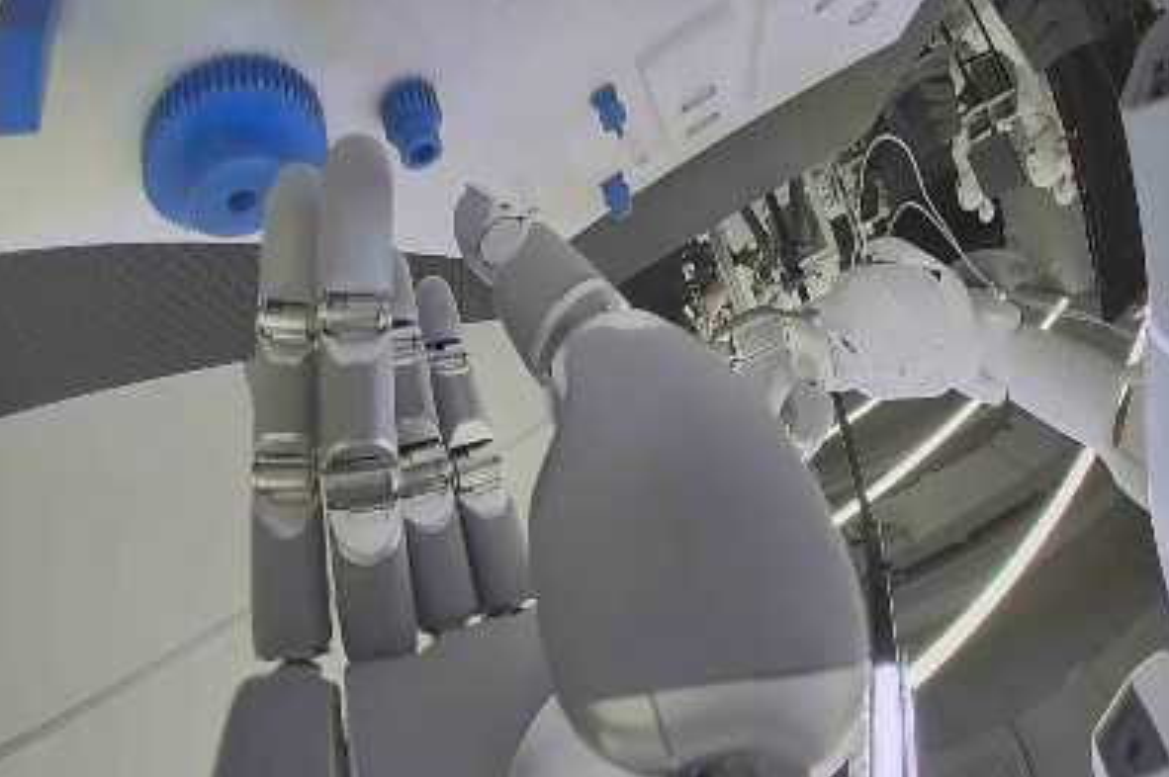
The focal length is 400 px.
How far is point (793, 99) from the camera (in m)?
0.28
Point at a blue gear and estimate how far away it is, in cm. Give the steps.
Location: (413, 117)
Endpoints: (402, 80), (424, 166)
Apparent size = √((424 − 402)² + (166 − 80)²) = 89 px
Real size ≈ 2.6 cm
Distance = focal length × real size ÷ apparent size = 400 × 2.6 ÷ 89 = 11.7 cm
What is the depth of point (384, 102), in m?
0.12
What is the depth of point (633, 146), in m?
0.25
